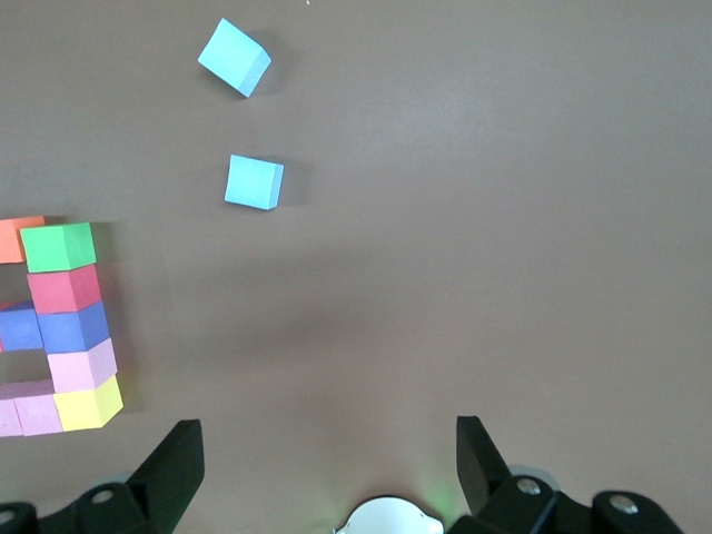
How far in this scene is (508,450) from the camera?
709mm

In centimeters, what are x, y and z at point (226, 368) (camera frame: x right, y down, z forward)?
(-21.0, 15.9, 68.4)

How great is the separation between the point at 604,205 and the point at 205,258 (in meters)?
0.596

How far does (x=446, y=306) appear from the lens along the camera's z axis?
65.9 cm

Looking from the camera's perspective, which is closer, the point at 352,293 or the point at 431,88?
the point at 431,88

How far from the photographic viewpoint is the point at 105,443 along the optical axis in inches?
28.15

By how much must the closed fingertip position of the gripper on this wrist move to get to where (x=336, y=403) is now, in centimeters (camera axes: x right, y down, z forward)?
(-2.5, 15.8, 53.1)

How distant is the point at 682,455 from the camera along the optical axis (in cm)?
70.7

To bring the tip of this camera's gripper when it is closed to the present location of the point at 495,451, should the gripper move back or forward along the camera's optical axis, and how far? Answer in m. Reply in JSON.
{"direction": "back", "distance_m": 0.043}

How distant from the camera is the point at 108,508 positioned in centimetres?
9.9

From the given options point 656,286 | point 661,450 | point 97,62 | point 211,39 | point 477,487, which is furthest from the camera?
point 661,450

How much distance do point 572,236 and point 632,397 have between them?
0.289 metres

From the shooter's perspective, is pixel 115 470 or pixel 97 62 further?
pixel 115 470

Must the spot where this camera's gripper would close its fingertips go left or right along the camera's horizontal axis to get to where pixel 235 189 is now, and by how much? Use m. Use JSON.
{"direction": "left", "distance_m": 0.152}

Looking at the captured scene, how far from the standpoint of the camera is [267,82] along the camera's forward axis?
1.956 ft

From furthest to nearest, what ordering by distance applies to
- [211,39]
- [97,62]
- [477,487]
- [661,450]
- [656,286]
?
1. [661,450]
2. [656,286]
3. [97,62]
4. [211,39]
5. [477,487]

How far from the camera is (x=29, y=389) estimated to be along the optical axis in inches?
25.98

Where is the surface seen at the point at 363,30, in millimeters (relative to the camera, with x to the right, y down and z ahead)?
(6, -324, 582)

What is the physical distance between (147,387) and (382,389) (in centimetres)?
38.0

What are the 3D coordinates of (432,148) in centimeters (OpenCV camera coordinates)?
(10.5, -17.1, 61.2)

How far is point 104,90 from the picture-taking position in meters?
0.599

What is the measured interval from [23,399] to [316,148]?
1.874ft

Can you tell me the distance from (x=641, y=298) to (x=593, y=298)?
0.242ft

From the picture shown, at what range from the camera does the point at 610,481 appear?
2.357 feet

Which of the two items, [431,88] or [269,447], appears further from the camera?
[269,447]

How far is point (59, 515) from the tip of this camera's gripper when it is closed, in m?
0.086

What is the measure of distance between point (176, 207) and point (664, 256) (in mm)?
731
